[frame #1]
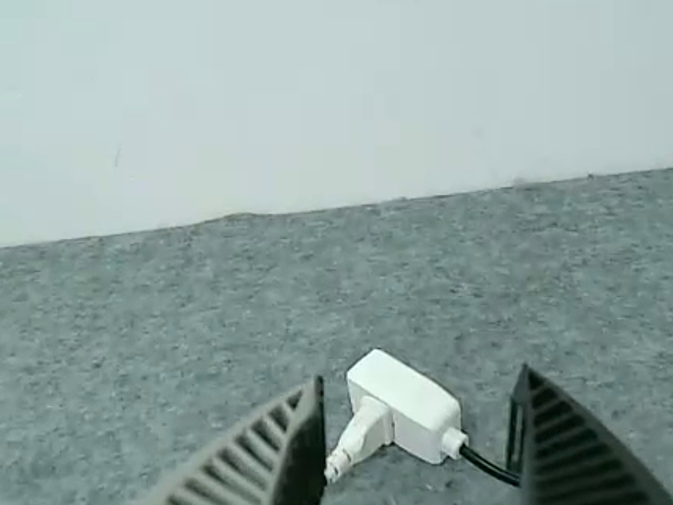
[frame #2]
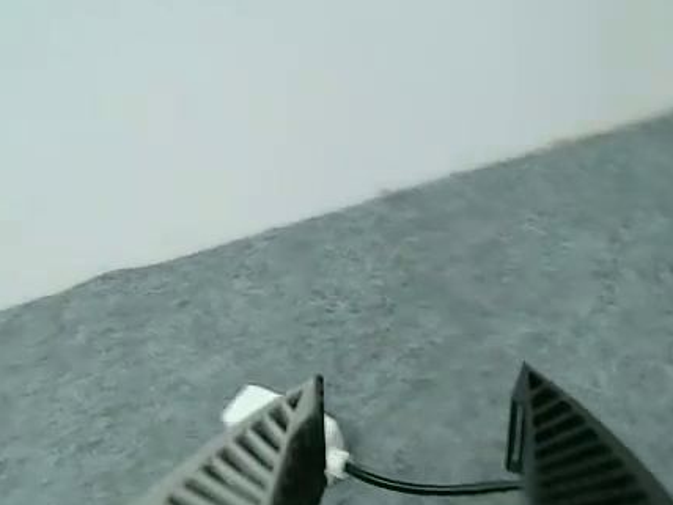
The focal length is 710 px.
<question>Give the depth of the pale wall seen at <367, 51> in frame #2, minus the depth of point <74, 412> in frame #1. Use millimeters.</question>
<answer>76 mm</answer>
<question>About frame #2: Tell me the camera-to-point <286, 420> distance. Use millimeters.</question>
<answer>112 mm</answer>
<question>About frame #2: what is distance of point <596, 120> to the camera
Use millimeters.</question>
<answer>476 mm</answer>
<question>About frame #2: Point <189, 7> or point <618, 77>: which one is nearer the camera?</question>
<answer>point <189, 7></answer>
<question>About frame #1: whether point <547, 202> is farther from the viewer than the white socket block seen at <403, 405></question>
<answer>yes</answer>
